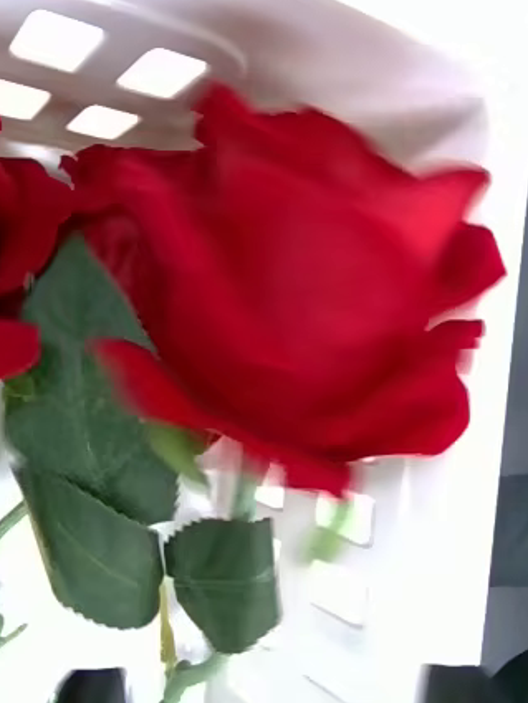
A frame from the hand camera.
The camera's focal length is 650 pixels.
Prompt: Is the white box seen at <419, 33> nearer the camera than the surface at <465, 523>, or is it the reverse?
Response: The white box seen at <419, 33>, it seems.

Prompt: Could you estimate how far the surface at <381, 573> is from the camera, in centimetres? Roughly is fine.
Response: Close to 19 cm.

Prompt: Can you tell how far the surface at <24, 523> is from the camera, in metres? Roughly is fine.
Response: The camera is 0.21 m from the surface at <24, 523>.

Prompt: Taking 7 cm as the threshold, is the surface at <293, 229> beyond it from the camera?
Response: Yes.

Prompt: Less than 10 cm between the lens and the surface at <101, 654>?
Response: No.

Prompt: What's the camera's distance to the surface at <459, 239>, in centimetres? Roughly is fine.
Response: Looks like 13 cm.

